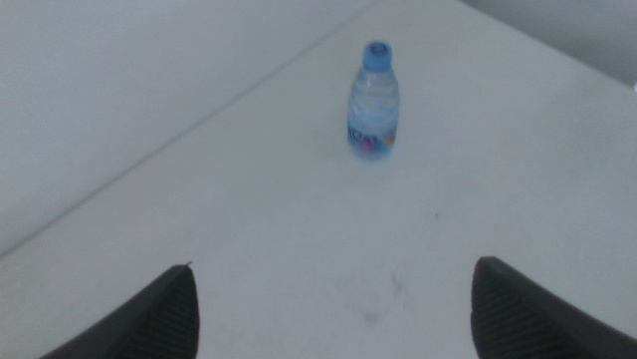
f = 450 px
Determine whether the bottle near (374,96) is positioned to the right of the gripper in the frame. yes
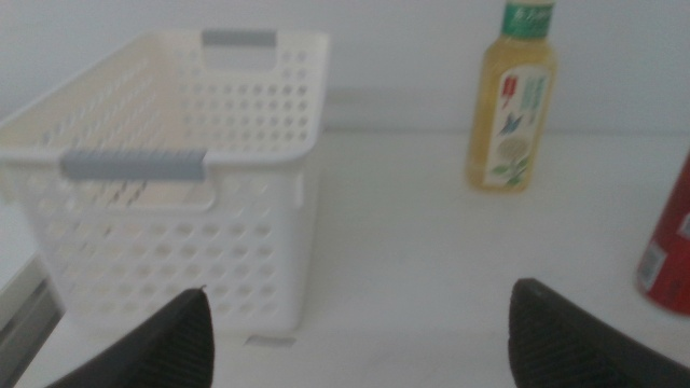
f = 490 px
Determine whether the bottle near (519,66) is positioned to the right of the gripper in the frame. yes
